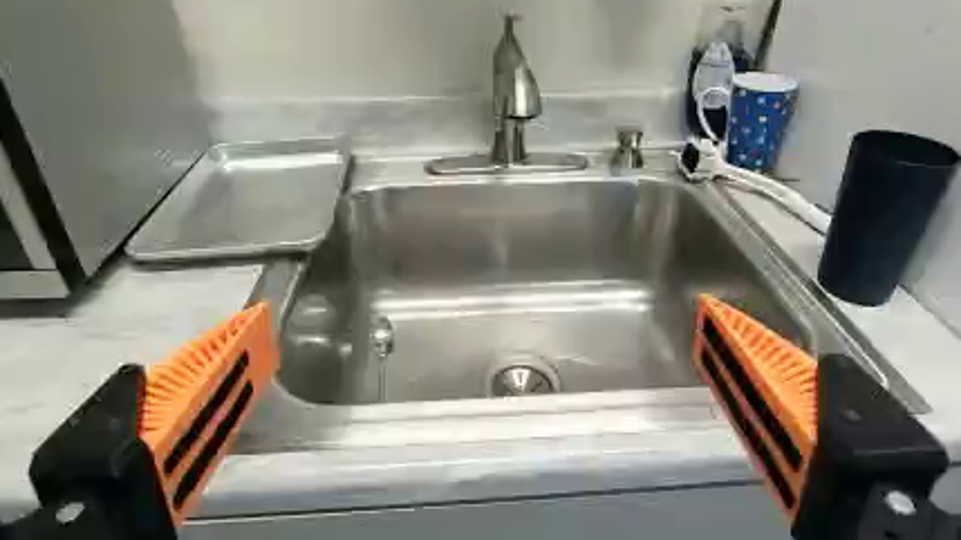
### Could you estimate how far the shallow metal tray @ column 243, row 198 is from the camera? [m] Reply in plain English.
The z-distance from the camera to the shallow metal tray @ column 243, row 198 is 0.752 metres.

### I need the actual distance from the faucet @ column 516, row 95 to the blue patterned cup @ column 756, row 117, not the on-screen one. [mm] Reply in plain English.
The 3D distance between the faucet @ column 516, row 95 and the blue patterned cup @ column 756, row 117 comes to 389 millimetres.

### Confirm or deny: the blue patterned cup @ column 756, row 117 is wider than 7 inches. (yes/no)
no

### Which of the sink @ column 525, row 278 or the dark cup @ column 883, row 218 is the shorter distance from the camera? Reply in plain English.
Between the sink @ column 525, row 278 and the dark cup @ column 883, row 218, the one closer to the camera is the dark cup.

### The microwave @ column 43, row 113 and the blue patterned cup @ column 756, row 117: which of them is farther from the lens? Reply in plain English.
When the microwave @ column 43, row 113 and the blue patterned cup @ column 756, row 117 are compared by camera distance, the farther is the blue patterned cup.

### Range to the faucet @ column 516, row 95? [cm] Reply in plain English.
Relative to the camera, the faucet @ column 516, row 95 sits at a depth of 61.4 centimetres.

